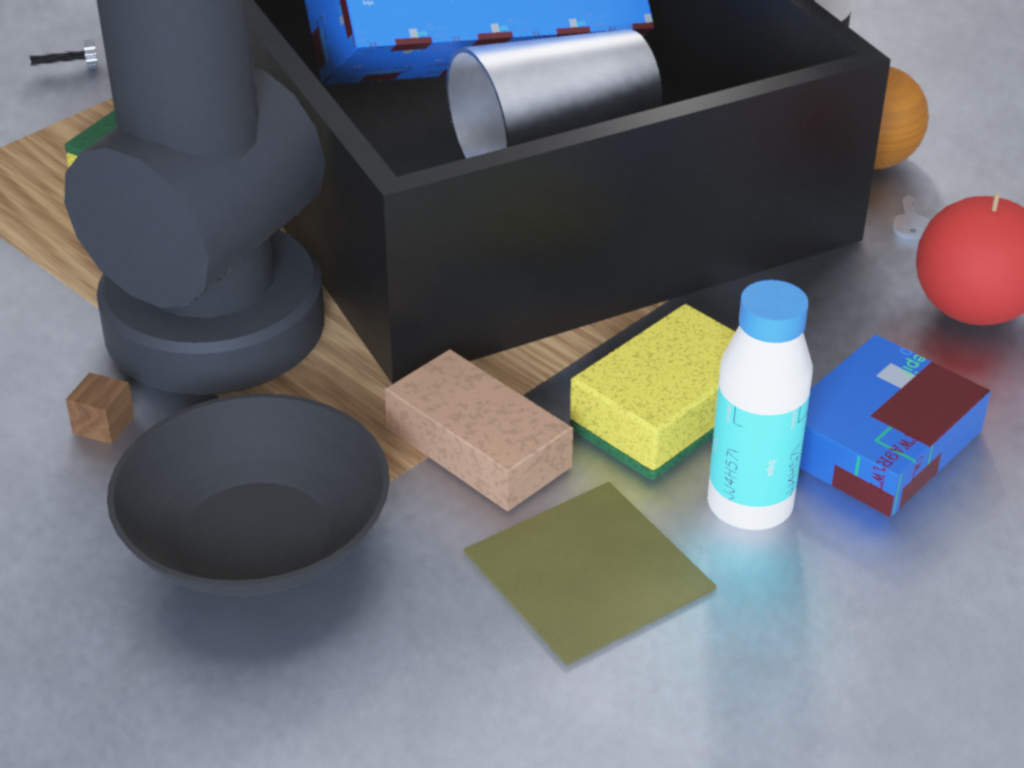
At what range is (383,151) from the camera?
1.13 meters

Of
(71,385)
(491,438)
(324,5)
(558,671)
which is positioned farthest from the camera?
(324,5)

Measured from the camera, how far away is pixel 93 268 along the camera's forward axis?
104.0 cm

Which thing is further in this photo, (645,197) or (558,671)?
(645,197)

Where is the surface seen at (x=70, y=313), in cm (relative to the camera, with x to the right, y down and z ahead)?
(-24.5, -3.9, 100.9)

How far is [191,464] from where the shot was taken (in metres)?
0.89

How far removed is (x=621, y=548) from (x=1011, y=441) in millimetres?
219

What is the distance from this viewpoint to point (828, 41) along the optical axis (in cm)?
101.5

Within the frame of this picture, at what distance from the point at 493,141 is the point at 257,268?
0.23 metres

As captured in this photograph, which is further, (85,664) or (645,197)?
(645,197)

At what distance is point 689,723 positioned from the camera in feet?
2.58

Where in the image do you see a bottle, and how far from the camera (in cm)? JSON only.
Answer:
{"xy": [761, 409], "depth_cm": 83.1}

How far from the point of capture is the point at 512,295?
37.90 inches

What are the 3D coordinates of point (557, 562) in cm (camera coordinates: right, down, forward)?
(2.1, 8.4, 85.8)

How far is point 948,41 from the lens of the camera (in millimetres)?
1247

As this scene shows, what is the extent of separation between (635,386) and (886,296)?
19.5 cm

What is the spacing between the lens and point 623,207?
3.156ft

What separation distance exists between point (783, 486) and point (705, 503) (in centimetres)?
4.5

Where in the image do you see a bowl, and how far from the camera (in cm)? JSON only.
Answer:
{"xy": [248, 493], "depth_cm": 89.2}
